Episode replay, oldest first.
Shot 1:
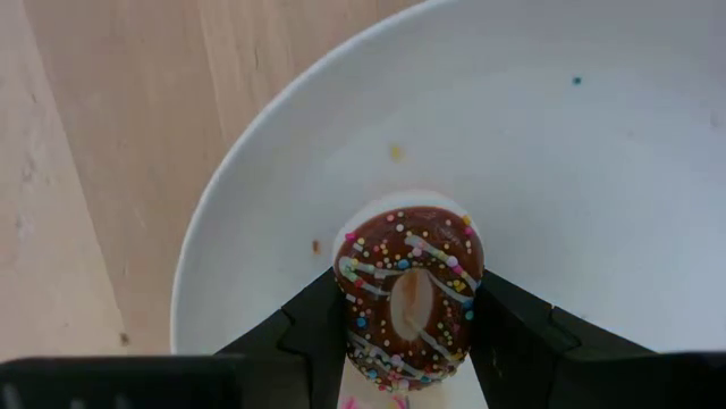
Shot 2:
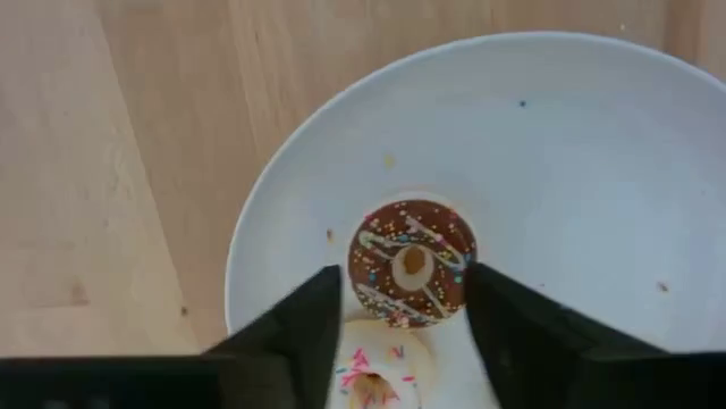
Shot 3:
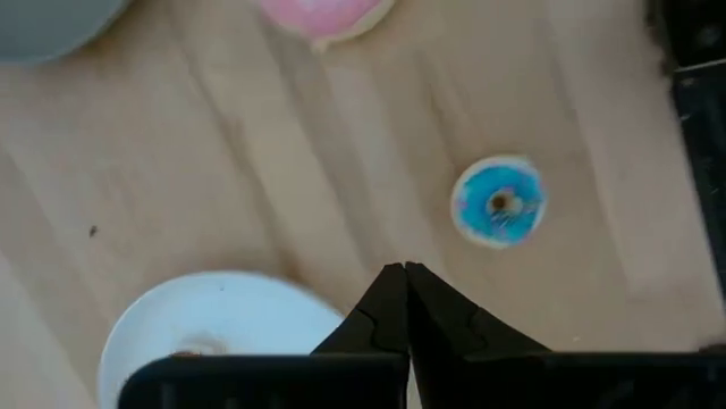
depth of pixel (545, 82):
19.2cm
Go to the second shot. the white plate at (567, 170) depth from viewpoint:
12.5cm
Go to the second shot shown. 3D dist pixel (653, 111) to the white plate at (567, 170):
2.9cm
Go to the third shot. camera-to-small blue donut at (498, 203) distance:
19.2cm
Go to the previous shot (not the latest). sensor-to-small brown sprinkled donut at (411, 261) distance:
12.2cm
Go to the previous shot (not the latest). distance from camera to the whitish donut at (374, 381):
14.1cm
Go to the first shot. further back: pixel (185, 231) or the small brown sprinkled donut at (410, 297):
pixel (185, 231)
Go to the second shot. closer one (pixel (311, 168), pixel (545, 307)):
pixel (545, 307)
